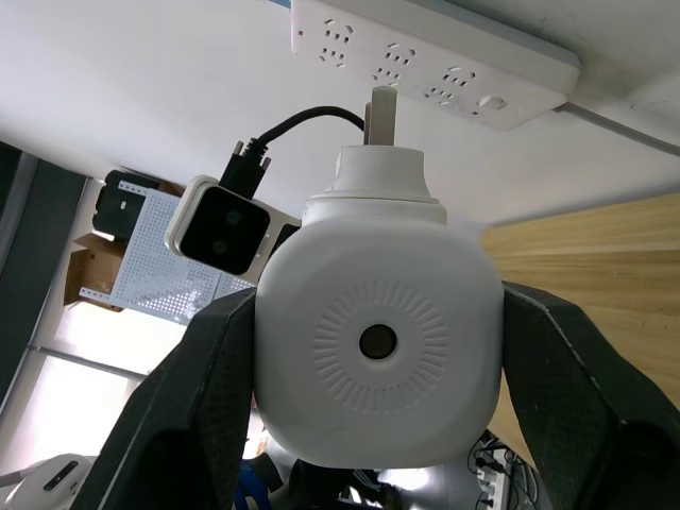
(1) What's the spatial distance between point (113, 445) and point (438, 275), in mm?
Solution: ~66 millimetres
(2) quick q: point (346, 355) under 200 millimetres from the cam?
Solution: Yes
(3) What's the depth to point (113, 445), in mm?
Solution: ~59 millimetres
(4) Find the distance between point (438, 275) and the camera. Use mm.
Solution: ~90 millimetres
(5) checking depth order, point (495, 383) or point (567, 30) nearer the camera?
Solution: Point (495, 383)
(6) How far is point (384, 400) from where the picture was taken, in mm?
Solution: ~92 millimetres
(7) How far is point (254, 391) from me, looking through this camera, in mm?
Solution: ~92 millimetres
